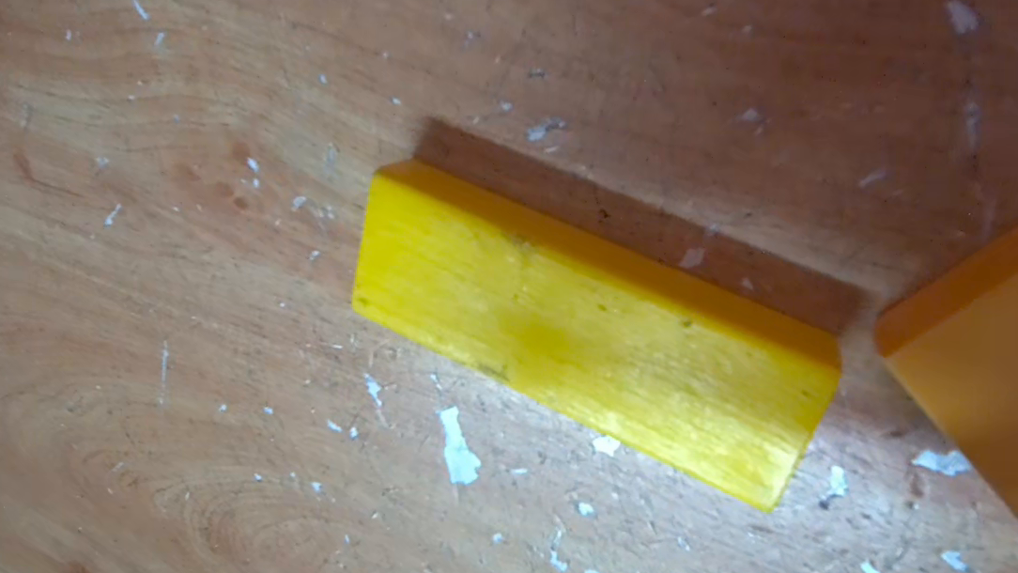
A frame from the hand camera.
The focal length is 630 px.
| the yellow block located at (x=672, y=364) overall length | 9.1 cm |
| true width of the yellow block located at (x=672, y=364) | 3.2 cm |
